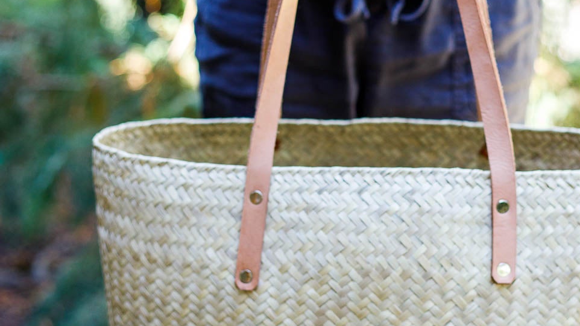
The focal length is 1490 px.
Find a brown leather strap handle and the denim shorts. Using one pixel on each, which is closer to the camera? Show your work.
Brown leather strap handle: pixel (284, 42), depth ≈ 126.9 cm
Denim shorts: pixel (362, 41), depth ≈ 143.5 cm
Comparison: 126.9 < 143.5
Closer: brown leather strap handle
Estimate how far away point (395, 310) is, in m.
1.235
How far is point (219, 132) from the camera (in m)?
1.519
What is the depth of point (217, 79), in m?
1.515
